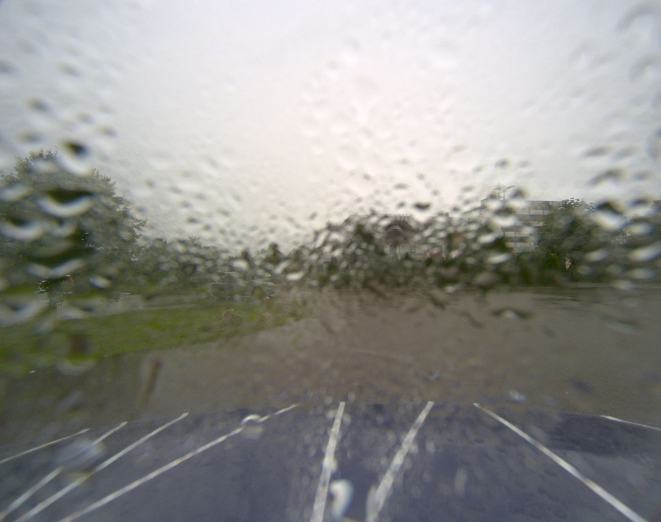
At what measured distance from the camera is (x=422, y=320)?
27.5 ft

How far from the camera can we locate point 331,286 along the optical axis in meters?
27.2

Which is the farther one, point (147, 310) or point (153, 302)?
point (153, 302)

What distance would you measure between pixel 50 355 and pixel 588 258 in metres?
39.1

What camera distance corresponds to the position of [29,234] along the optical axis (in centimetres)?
744

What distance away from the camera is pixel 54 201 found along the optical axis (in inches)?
305

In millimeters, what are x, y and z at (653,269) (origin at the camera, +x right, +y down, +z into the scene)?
(28585, 698, 21534)

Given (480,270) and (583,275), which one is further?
(583,275)

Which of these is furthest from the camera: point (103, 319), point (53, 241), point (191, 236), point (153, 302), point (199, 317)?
point (191, 236)

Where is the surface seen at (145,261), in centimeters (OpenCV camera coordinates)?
(-728, 3, 1081)

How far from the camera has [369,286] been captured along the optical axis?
25.9 m

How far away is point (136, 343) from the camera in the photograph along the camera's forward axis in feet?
21.0

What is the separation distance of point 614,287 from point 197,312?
34.0 meters

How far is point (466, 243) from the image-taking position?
2623cm

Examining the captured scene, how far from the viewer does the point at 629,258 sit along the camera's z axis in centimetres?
2157

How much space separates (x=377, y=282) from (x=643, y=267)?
75.8 ft

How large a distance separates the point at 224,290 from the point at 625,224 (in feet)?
304

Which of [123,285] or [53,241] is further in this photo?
[123,285]

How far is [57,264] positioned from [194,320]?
438 centimetres

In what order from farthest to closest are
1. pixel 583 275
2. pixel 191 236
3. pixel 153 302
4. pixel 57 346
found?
pixel 191 236 > pixel 583 275 > pixel 153 302 > pixel 57 346

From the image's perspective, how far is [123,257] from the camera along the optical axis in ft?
30.2

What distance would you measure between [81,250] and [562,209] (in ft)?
125

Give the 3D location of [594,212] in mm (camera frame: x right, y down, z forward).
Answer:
(26053, -4782, 24524)
